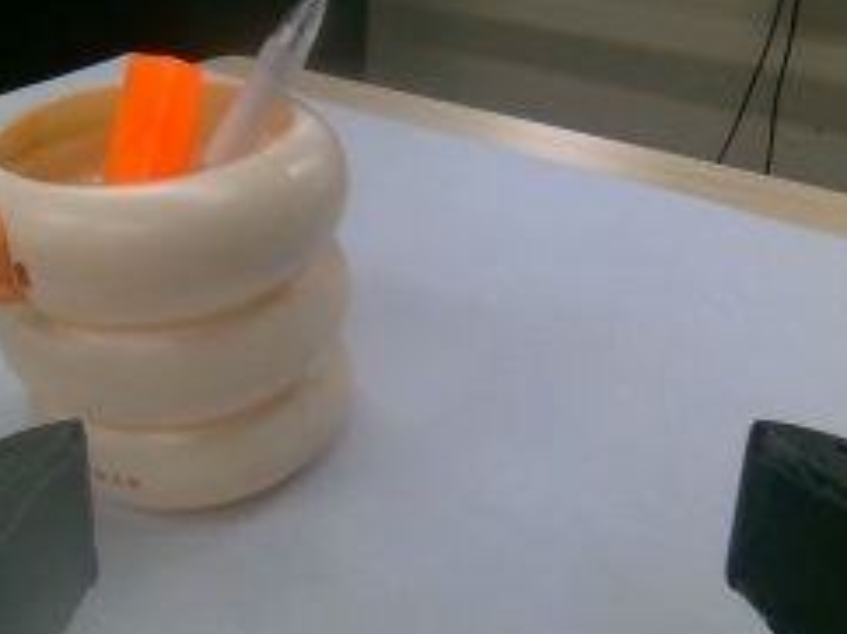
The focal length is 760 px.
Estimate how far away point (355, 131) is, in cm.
45.1
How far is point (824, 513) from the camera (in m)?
0.08
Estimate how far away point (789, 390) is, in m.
0.26
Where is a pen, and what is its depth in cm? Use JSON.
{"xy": [288, 47], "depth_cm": 19.3}
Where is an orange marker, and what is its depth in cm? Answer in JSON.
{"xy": [155, 131], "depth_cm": 20.8}
